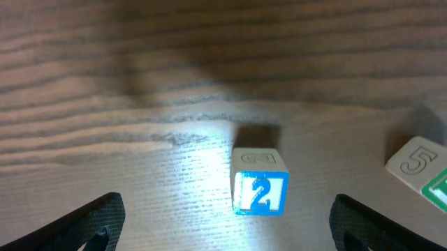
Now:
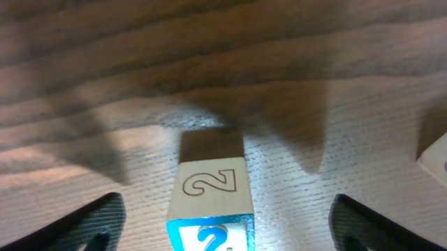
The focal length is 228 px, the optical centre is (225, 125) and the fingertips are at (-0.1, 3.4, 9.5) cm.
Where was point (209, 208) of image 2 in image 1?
[261, 168]
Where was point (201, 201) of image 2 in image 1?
[255, 165]
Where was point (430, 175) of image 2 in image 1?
[394, 176]
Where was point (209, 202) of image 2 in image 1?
[260, 166]
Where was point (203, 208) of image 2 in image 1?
[257, 168]
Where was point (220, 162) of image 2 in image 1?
[262, 149]
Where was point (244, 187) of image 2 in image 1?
[280, 161]
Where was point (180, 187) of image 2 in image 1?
[239, 158]
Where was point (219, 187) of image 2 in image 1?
[264, 160]
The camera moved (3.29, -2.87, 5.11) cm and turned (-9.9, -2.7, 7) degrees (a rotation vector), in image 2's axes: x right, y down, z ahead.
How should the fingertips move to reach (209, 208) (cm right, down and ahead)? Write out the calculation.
In image 1: (261, 168)
Lens distortion: small
Corrected for the turn = (261, 168) rotated by (9.9, 2.7, -7) degrees = (274, 123)
Parallax in y = 123 - 208 = -85 px
Pixels from centre = 123 - 125 = -2 px
Depth = (focal length · move down - pixels from centre · move ahead) / parallax = (228 · (-2.87) - (-2) · 5.11) / (-85) = (-654.36 - (-10.22)) / (-85) = -644.14 / (-85) = 7.6 cm
Right of the camera = (x - centre x) · depth / focal length = (209 - 225) · 7.6 / 228 = -0.5 cm
Down from the camera = (y - centre y) · depth / focal length = (208 - 125) · 7.6 / 228 = 2.8 cm
From the fingertips = (right, down, depth) - fingertips = (-0.5, 2.8, 7.6) - (-0.1, 3.4, 9.5) = (-0.4, -0.6, -1.9) cm
Would the fingertips close on that exact spot? maybe
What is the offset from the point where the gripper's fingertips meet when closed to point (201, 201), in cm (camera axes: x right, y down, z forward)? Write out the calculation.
In image 1: (255, 165)
Lens distortion: small
Corrected for the turn = (255, 165) rotated by (9.9, 2.7, -7) degrees = (268, 121)
Parallax in y = 121 - 201 = -80 px
Pixels from centre = 121 - 125 = -4 px
Depth = (focal length · move down - pixels from centre · move ahead) / parallax = (228 · (-2.87) - (-4) · 5.11) / (-80) = (-654.36 - (-20.44)) / (-80) = -633.92 / (-80) = 7.9 cm
Right of the camera = (x - centre x) · depth / focal length = (201 - 225) · 7.9 / 228 = -0.8 cm
Down from the camera = (y - centre y) · depth / focal length = (201 - 125) · 7.9 / 228 = 2.6 cm
From the fingertips = (right, down, depth) - fingertips = (-0.8, 2.6, 7.9) - (-0.1, 3.4, 9.5) = (-0.7, -0.8, -1.6) cm
Would the fingertips close on that exact spot? maybe
